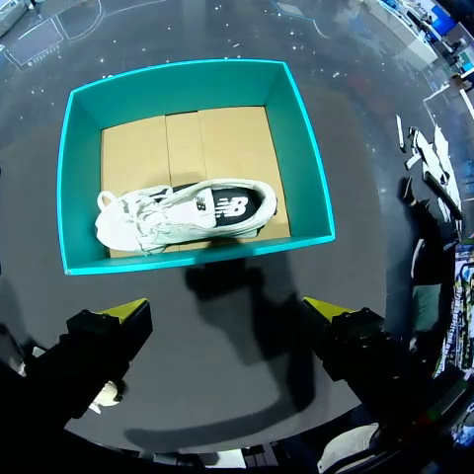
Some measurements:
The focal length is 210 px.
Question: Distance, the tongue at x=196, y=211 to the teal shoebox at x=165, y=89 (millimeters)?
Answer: 232 millimeters or so.

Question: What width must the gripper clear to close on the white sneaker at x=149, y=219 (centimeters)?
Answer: About 7.2 centimeters, judging by the image.

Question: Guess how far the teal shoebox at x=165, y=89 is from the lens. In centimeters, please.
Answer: Estimated at 29.8 centimeters.

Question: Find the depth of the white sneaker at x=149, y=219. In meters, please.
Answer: It's about 0.277 meters away.

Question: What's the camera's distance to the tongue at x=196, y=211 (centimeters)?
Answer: It's 27.1 centimeters away.

